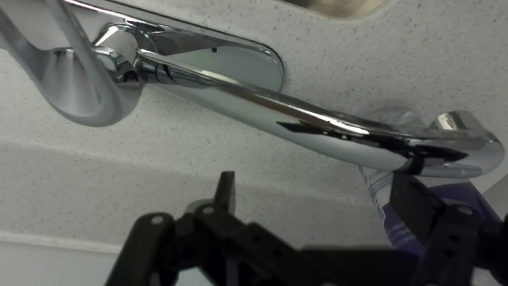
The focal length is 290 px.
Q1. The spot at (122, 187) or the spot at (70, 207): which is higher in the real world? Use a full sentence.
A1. Of the spot at (122, 187) and the spot at (70, 207), the spot at (70, 207) is higher.

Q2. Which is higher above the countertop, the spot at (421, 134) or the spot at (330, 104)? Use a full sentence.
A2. Of the spot at (421, 134) and the spot at (330, 104), the spot at (421, 134) is higher.

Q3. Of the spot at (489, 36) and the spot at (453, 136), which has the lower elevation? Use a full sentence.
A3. The one that's lower is the spot at (489, 36).

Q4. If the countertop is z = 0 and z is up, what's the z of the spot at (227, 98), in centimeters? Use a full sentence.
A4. The spot at (227, 98) is 10.1 cm above the countertop.

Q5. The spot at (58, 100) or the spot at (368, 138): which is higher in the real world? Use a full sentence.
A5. Of the spot at (58, 100) and the spot at (368, 138), the spot at (368, 138) is higher.

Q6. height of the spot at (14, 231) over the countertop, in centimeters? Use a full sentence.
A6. Measured up from the countertop, the spot at (14, 231) is at 9.3 cm.

